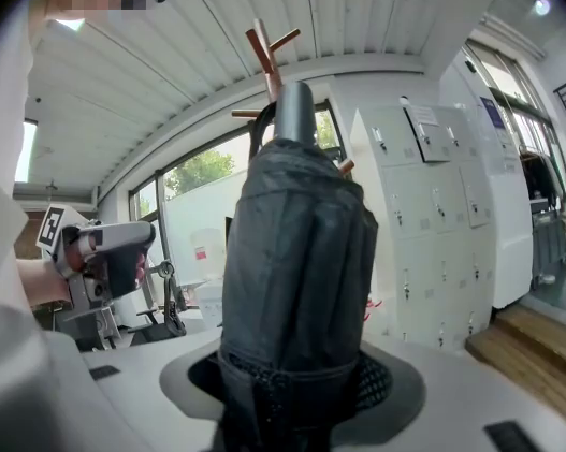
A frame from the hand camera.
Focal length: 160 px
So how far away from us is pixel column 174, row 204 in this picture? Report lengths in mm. 2181 millimeters
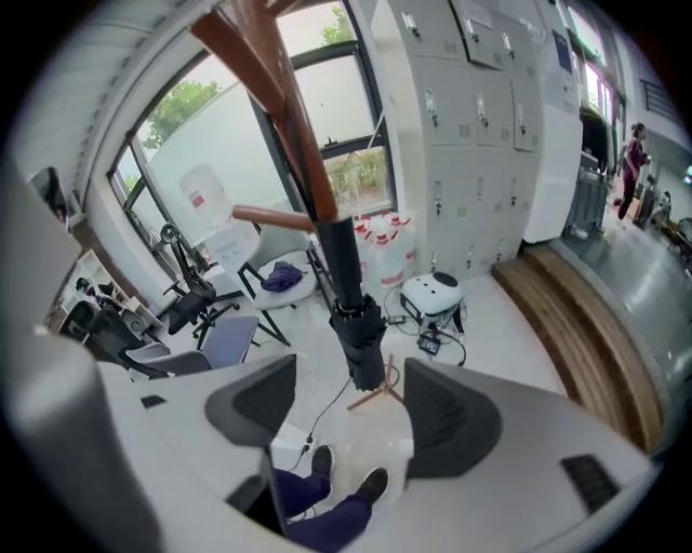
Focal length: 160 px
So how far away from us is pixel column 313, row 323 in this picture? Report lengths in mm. 1244 millimeters
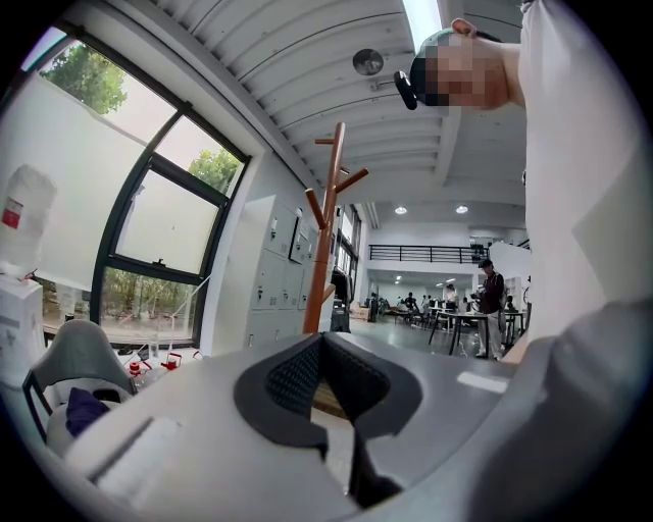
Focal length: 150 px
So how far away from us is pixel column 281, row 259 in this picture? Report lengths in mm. 1265 millimeters
